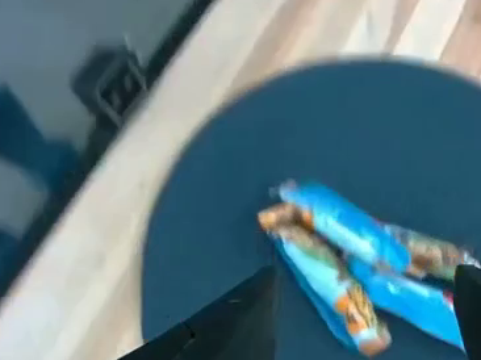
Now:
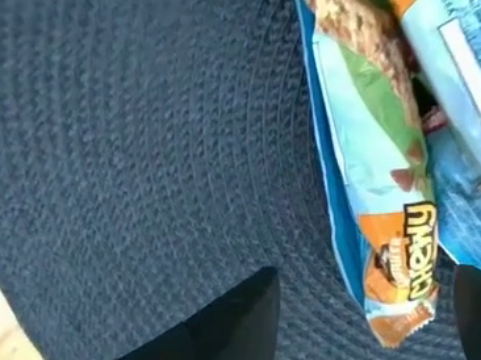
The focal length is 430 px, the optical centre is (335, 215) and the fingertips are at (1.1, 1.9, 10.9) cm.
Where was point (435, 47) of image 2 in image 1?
[328, 230]
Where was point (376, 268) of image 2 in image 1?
[349, 322]
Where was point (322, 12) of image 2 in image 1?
[284, 235]
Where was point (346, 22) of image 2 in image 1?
[293, 235]
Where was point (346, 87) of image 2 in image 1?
[303, 258]
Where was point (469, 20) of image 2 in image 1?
[334, 215]
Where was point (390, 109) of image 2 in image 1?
[323, 258]
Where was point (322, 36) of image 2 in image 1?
[287, 243]
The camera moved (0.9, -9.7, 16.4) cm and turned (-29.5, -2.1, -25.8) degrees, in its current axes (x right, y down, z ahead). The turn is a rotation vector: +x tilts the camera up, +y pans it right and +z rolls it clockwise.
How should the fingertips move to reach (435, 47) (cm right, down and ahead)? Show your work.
In image 1: (328, 230)
Lens distortion: small
With the camera's turn undone = (328, 230) rotated by (29.5, 2.1, 25.8) degrees = (391, -2)
Disparity in y = -2 − 47 = -49 px
Pixels from centre = -2 − 215 = -217 px
Depth = (focal length × move down − pixels from centre × move ahead) ÷ disparity = (430 × (-9.7) − (-217) × 16.4) ÷ (-49) = (-4171 − (-3558.8)) ÷ (-49) = -612.2 ÷ (-49) = 12.5 cm
Right of the camera = (x − centre x) × depth ÷ focal length = (435 − 335) × 12.5 ÷ 430 = 2.9 cm
Down from the camera = (y − centre y) × depth ÷ focal length = (47 − 215) × 12.5 ÷ 430 = -4.9 cm
Offset = (right, down, depth) − fingertips = (2.9, -4.9, 12.5) − (1.1, 1.9, 10.9) = (1.8, -6.8, 1.6) cm
Would the fingertips close on that exact spot? no
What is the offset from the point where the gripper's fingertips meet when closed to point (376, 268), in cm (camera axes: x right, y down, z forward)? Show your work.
In image 1: (349, 322)
Lens distortion: small
With the camera's turn undone = (349, 322) rotated by (29.5, 2.1, 25.8) degrees = (367, 102)
Disparity in y = 102 − 268 = -166 px
Pixels from centre = 102 − 215 = -113 px
Depth = (focal length × move down − pixels from centre × move ahead) ÷ disparity = (430 × (-9.7) − (-113) × 16.4) ÷ (-166) = (-4171 − (-1853.2)) ÷ (-166) = -2317.8 ÷ (-166) = 14.0 cm
Right of the camera = (x − centre x) × depth ÷ focal length = (376 − 335) × 14.0 ÷ 430 = 1.3 cm
Down from the camera = (y − centre y) × depth ÷ focal length = (268 − 215) × 14.0 ÷ 430 = 1.7 cm
Offset = (right, down, depth) − fingertips = (1.3, 1.7, 14.0) − (1.1, 1.9, 10.9) = (0.2, -0.2, 3.1) cm
Would the fingertips close on that exact spot? no
